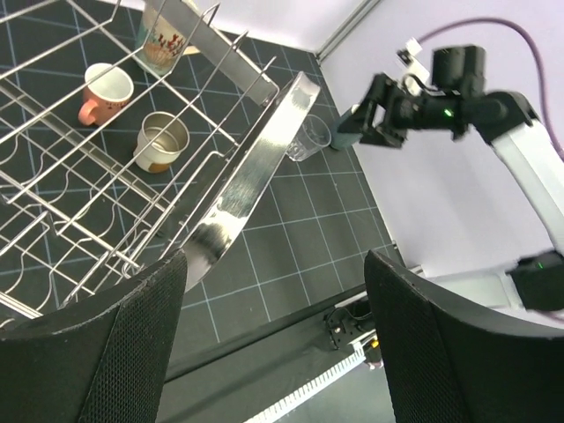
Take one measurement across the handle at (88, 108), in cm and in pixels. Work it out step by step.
Actual size ≈ 4.0 cm
Opposite edges: (85, 124), (90, 99)
Size in the image = √((90 − 85)² + (124 − 99)²) = 25 px
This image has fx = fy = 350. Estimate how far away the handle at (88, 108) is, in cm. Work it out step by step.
Distance from the camera = focal length × actual size ÷ size in the image = 350 × 4.0 ÷ 25 = 56.0 cm
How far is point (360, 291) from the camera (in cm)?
80.8
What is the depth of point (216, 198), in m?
0.169
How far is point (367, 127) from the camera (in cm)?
58.5
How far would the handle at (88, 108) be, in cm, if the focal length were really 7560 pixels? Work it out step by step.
Distance from the camera = focal length × actual size ÷ size in the image = 7560 × 4.0 ÷ 25 = 1209.6 cm
